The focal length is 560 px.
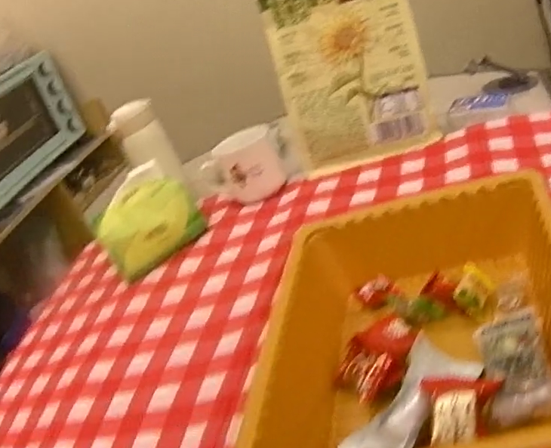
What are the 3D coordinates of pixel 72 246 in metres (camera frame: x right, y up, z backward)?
(-0.573, -0.043, -1.526)

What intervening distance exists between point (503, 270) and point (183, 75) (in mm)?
1275

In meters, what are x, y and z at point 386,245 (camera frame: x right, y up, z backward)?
(0.096, -0.019, -0.484)

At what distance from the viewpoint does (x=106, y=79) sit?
159.8 cm

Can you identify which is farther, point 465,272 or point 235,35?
point 235,35

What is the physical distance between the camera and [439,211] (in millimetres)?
463

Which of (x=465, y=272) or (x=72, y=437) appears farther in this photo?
(x=72, y=437)

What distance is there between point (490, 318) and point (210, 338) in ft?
0.894

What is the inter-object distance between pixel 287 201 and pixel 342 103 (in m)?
0.148

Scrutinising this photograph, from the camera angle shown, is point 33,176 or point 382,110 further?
point 33,176

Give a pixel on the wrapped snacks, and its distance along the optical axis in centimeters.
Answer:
[436, 370], 35.9 centimeters

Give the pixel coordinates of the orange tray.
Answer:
(278, 370)

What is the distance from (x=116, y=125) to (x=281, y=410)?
598 millimetres

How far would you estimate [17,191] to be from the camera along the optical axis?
140.2 cm

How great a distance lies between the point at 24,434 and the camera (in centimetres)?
55.5

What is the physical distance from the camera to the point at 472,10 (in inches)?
48.84

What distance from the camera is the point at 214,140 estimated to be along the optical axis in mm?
1628

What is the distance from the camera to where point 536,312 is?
38.7 centimetres

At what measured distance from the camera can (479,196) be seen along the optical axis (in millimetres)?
449
